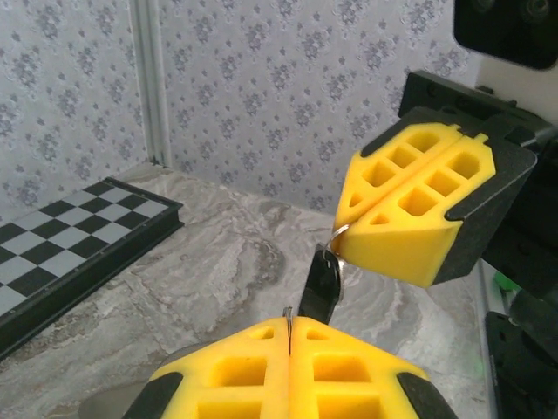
Okay, how far behind the black-headed key at x=321, y=286 does point x=196, y=145 sit?
1) 143.4 centimeters 2) 69.4 centimeters
2
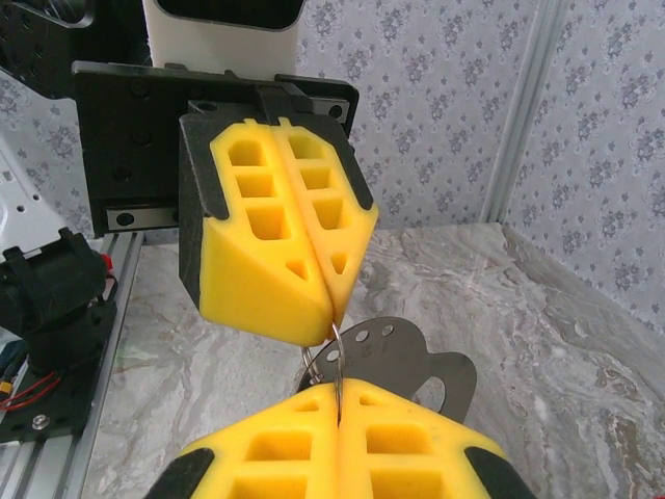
Okay, how far behind point x=371, y=442 does point x=91, y=469 sit?
1) 43.7 centimeters 2) 69.1 centimeters 3) 17.5 centimeters 4) 27.6 centimeters
4
